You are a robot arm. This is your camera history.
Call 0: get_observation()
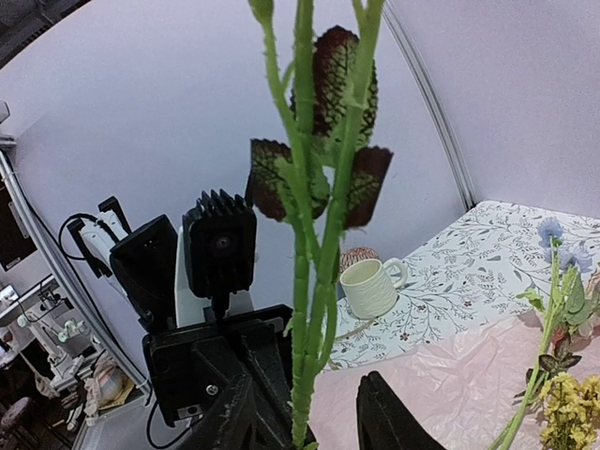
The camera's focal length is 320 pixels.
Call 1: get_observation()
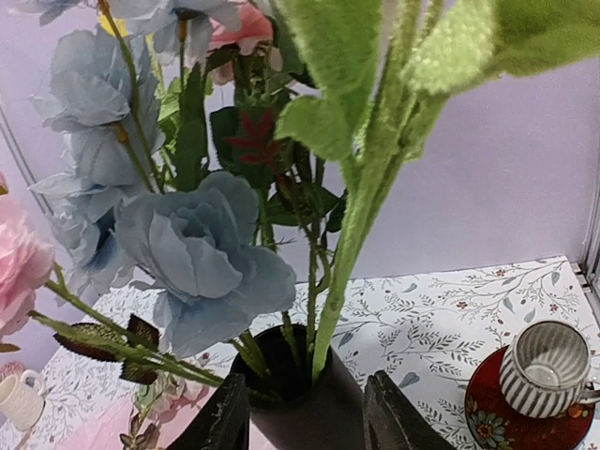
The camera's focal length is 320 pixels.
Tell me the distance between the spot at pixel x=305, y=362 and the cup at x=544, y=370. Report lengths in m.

0.302

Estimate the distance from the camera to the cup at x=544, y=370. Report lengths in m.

0.271

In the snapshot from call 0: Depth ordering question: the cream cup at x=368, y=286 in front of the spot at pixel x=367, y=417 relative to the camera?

No

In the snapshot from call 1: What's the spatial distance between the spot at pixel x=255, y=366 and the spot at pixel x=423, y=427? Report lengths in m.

0.147

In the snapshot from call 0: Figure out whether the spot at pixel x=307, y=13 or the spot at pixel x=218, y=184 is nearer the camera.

spot at pixel x=307, y=13

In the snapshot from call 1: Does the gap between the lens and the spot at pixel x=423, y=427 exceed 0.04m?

Yes

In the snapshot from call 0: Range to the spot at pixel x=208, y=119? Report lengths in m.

0.652

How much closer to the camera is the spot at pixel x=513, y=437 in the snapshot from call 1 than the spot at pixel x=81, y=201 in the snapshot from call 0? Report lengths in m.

0.377

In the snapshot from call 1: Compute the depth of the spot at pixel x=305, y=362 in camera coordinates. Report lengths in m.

0.196

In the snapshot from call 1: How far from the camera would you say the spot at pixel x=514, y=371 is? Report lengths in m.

0.238

